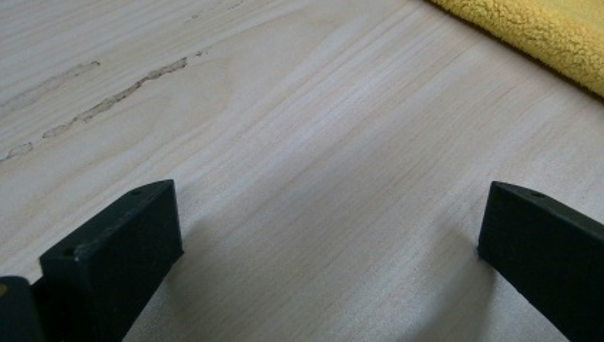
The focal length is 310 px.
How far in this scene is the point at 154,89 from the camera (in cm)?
12.7

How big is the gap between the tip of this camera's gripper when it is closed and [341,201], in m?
0.01

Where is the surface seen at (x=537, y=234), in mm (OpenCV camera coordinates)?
(52, 14, 67)

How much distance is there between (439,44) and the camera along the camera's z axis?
0.455ft

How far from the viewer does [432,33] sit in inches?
5.58

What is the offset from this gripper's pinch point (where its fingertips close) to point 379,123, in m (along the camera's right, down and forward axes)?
(0.020, -0.026, 0.006)

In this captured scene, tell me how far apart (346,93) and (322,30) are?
0.04 meters

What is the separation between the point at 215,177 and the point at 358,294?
61 millimetres

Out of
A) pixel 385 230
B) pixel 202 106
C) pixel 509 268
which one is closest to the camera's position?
pixel 509 268

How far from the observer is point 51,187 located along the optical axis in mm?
108

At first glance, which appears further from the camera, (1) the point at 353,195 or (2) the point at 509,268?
(1) the point at 353,195

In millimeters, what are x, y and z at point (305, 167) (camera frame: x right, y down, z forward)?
(1, -1, 111)

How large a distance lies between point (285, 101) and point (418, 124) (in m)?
0.05

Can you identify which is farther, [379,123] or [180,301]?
[379,123]

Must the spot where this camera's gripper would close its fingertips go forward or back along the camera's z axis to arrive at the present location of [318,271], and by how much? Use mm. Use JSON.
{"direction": "back", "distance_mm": 19}

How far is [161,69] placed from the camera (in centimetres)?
13.2

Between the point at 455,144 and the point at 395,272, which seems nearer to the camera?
the point at 395,272

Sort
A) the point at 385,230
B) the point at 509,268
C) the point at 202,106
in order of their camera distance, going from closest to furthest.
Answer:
1. the point at 509,268
2. the point at 385,230
3. the point at 202,106

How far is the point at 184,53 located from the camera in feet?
0.45

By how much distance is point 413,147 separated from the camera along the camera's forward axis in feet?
0.38

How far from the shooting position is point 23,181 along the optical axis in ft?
0.36

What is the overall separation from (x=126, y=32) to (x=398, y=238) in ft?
0.49

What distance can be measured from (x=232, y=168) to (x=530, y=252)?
8.9 cm

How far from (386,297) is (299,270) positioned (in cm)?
2.7

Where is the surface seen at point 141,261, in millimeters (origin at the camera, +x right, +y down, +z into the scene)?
(-36, 20, 68)

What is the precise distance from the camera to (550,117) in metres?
0.12

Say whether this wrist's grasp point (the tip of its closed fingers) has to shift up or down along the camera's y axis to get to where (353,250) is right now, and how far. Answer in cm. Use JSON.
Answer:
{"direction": "down", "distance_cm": 1.7}
